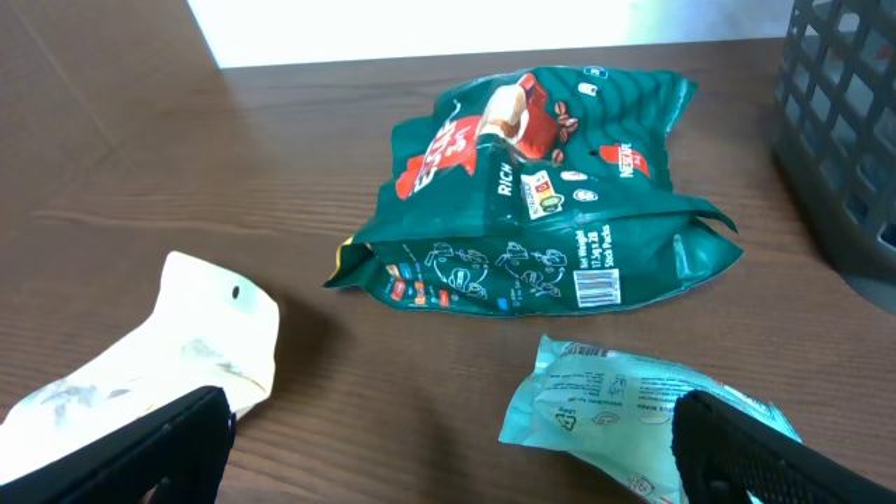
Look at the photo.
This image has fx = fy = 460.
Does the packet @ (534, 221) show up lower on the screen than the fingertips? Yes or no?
No.
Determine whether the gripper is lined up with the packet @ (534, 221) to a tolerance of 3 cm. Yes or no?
no
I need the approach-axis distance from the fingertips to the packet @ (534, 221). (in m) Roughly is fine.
Roughly 0.14 m.
